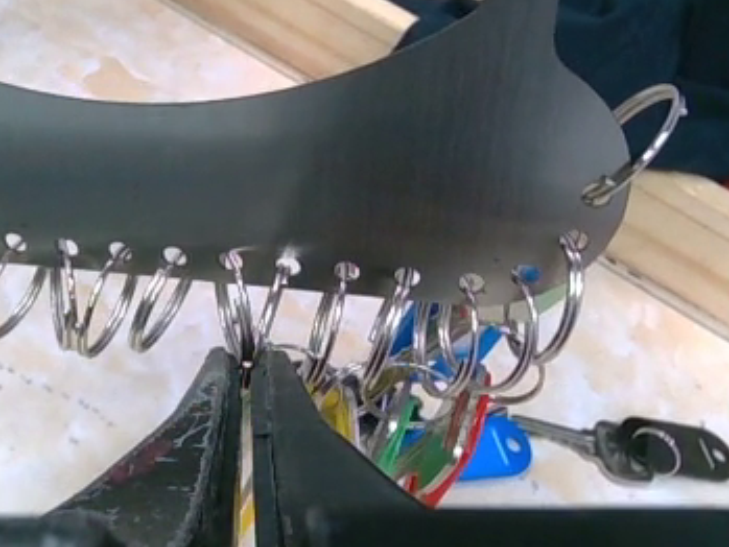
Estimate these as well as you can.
The camera sees the spot at pixel (391, 266) at a depth of 14 cm.
Relative to the camera, the spot at pixel (201, 441) sits at a depth of 10 cm.
The distance between the camera and the spot at pixel (358, 7) comes out to 36 cm.
Along the camera's viewing axis, the spot at pixel (303, 97) is 12 cm out.
From the spot at pixel (358, 7) to the spot at pixel (303, 97) it is 26 cm.
